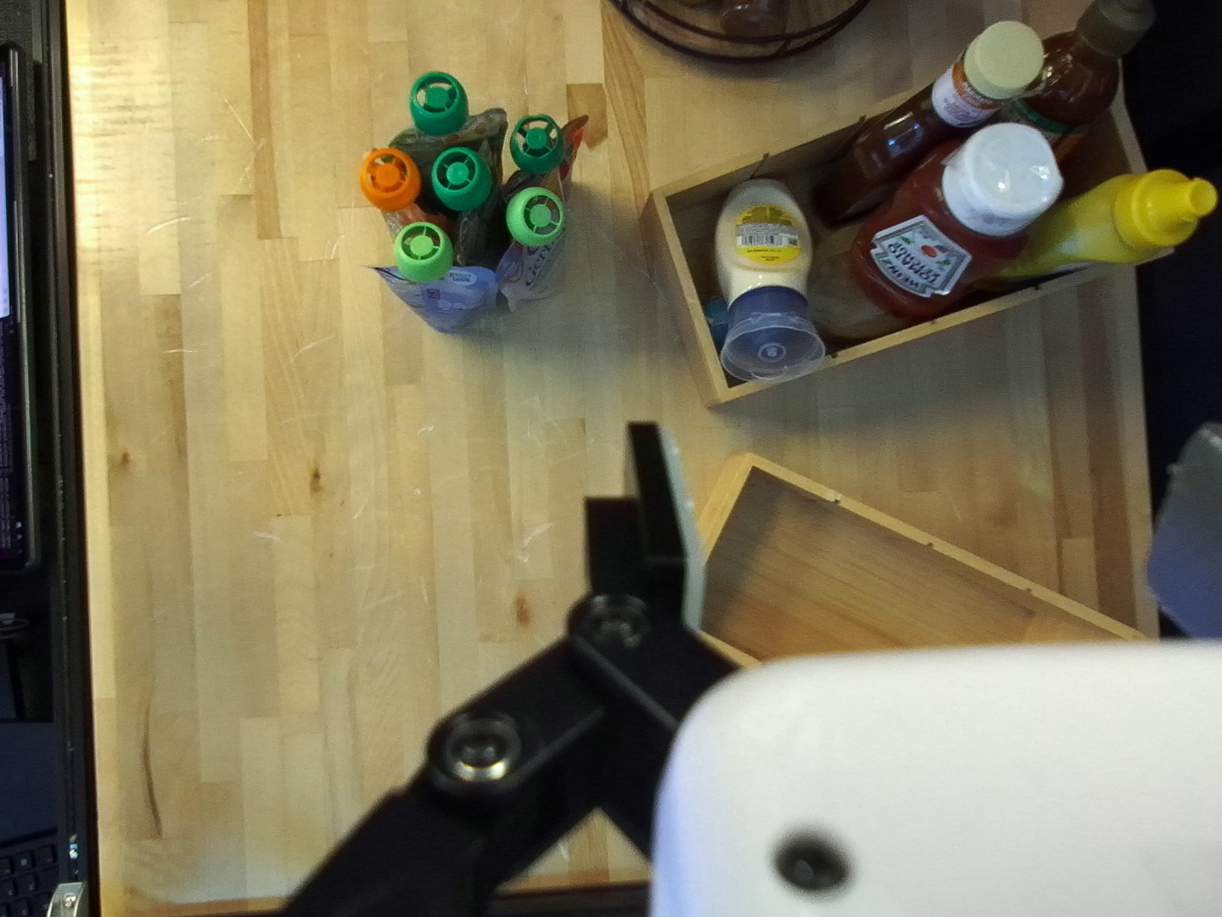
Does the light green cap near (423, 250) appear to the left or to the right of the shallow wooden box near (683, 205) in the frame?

Left

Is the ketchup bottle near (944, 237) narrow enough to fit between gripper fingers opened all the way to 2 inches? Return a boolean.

False

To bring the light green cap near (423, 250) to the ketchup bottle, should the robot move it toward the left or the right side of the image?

Right

